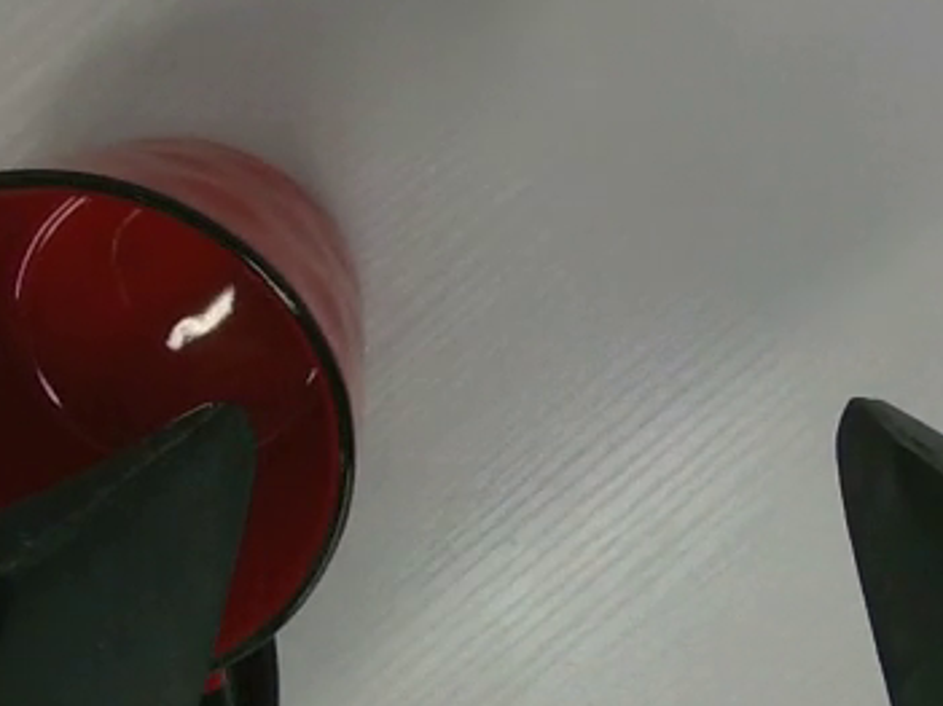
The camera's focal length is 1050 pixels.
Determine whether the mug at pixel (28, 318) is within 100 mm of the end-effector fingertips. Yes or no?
no

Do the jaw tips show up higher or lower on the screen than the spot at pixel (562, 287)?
lower

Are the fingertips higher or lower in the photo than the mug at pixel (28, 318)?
lower

